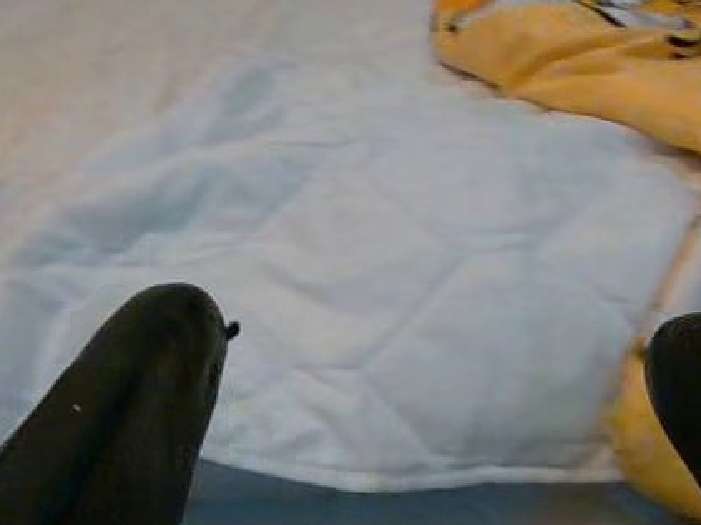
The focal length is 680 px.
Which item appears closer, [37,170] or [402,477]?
[402,477]

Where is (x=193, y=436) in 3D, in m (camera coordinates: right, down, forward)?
(-0.021, 0.023, 0.091)

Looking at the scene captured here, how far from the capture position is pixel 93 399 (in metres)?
0.071

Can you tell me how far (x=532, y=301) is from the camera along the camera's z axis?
0.333 meters

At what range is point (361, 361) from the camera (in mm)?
327

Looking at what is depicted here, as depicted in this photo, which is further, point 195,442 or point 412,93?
point 412,93

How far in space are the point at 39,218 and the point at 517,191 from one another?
11.18 inches

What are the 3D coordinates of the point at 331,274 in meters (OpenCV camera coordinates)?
(-0.010, 0.007, 0.361)

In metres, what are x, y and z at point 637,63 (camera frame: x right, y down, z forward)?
(0.189, -0.131, 0.438)

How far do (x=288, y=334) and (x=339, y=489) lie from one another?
0.080 metres

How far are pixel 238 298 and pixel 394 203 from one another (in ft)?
0.351

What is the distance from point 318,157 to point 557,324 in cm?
20.0

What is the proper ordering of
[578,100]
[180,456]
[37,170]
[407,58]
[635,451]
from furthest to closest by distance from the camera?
[407,58] → [37,170] → [578,100] → [635,451] → [180,456]

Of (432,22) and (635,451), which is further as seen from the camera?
(432,22)

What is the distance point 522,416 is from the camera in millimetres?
311

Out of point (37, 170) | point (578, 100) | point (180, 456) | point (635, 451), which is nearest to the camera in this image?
point (180, 456)

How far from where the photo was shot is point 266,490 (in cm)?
30.9

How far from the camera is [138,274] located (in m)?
0.386

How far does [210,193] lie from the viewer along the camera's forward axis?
1.388 feet

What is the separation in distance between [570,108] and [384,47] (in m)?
0.217

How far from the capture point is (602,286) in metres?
0.331

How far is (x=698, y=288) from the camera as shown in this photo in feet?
1.002

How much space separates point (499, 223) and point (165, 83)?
371mm
